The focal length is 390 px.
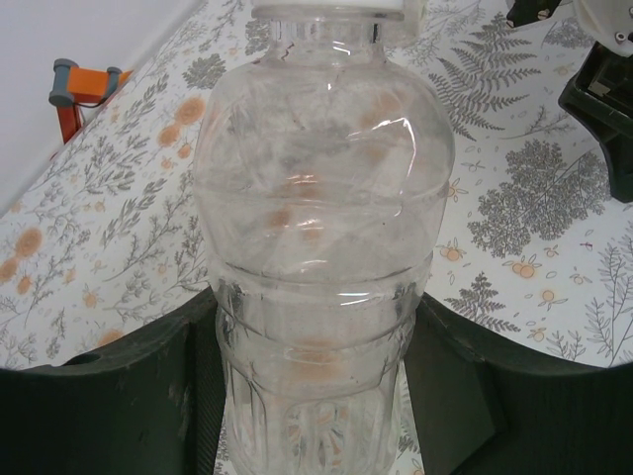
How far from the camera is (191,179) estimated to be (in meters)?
0.448

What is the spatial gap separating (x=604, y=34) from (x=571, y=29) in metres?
0.231

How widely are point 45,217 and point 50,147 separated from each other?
122 mm

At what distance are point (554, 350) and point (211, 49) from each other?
1.685 ft

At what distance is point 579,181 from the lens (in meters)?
0.333

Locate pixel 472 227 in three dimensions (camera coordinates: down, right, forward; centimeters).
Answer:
(-1.0, 14.2, 34.4)

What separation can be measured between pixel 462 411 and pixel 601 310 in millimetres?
294

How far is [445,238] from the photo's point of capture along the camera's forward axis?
0.347 meters

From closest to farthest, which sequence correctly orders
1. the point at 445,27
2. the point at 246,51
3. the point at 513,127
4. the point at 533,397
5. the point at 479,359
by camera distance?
the point at 533,397 < the point at 479,359 < the point at 513,127 < the point at 445,27 < the point at 246,51

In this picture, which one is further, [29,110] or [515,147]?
[29,110]

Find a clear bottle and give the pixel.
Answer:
(321, 198)

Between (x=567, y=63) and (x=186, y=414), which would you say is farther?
(x=567, y=63)

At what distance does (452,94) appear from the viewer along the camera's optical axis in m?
0.393

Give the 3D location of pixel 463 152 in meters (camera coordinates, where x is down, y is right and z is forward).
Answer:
(-0.082, 0.144, 0.370)

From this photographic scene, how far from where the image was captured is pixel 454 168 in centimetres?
36.7

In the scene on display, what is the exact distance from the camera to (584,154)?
33.8cm

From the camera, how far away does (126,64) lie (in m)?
0.563

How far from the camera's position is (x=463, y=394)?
7.7 centimetres
